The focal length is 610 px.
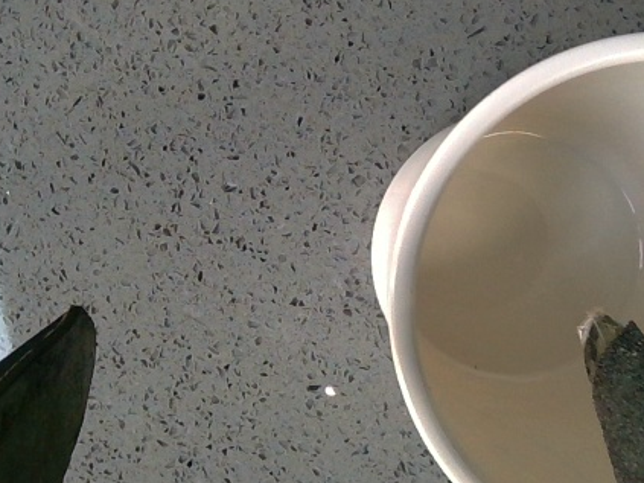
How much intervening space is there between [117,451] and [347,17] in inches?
6.19

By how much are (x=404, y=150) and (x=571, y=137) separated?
0.048 metres

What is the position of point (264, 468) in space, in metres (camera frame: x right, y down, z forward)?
(-0.019, 0.072, 0.198)

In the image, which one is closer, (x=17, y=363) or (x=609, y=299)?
(x=17, y=363)

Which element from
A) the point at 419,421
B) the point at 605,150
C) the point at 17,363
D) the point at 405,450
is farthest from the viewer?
the point at 405,450

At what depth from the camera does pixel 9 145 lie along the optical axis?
7.40 inches

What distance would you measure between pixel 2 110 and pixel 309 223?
4.17 inches

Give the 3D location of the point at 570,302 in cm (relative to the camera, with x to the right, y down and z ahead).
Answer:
(7.5, 1.8, 19.0)

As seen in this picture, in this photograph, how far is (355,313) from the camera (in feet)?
0.636

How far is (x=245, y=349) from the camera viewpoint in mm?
195

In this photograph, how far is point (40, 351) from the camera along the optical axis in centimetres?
8.4

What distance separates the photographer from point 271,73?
0.187 metres

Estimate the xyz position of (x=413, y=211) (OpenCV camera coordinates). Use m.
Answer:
(0.015, -0.005, 0.105)

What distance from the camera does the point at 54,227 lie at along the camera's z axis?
0.191m

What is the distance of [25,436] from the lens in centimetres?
7.7

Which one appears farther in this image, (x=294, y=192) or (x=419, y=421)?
(x=294, y=192)

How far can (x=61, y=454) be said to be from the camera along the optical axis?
0.089 meters

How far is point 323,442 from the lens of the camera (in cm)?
19.8

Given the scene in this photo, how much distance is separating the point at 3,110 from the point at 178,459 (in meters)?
0.126

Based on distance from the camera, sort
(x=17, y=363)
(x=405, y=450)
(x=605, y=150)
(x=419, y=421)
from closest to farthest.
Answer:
(x=17, y=363), (x=419, y=421), (x=605, y=150), (x=405, y=450)

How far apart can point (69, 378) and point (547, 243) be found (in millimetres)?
146

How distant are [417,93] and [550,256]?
6.4 cm

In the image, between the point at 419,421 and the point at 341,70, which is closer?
the point at 419,421
